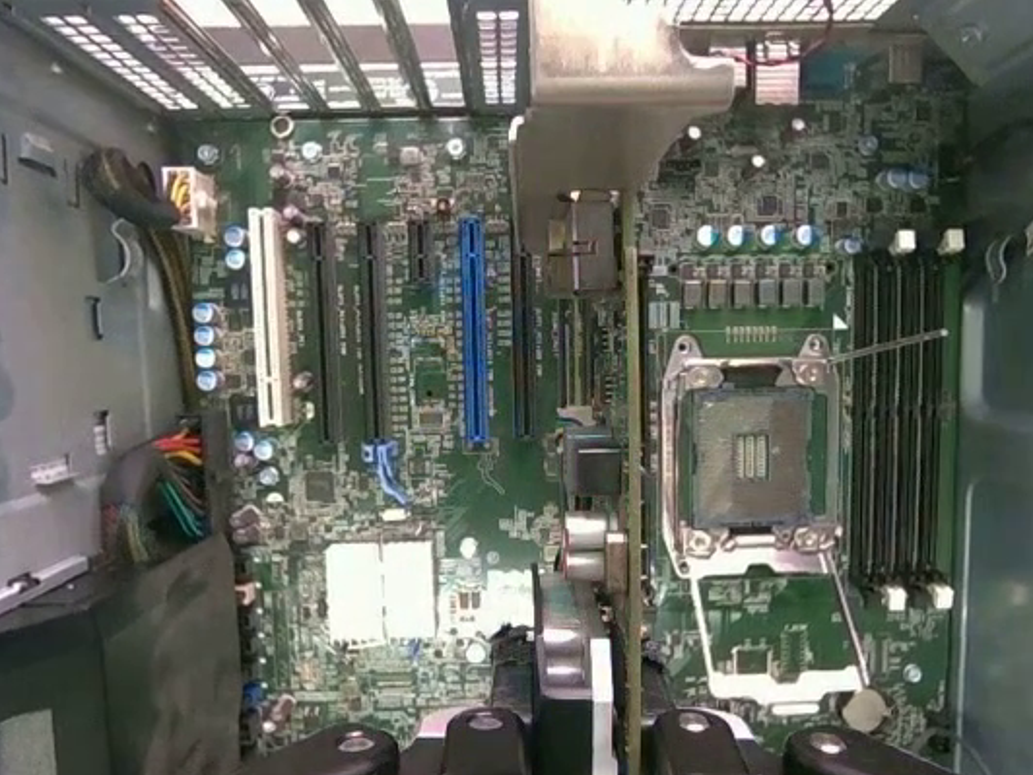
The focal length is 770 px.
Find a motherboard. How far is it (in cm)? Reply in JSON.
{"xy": [408, 371], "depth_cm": 31.8}
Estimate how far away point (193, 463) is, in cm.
29.2
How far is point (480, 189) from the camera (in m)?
0.312
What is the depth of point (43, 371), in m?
0.227
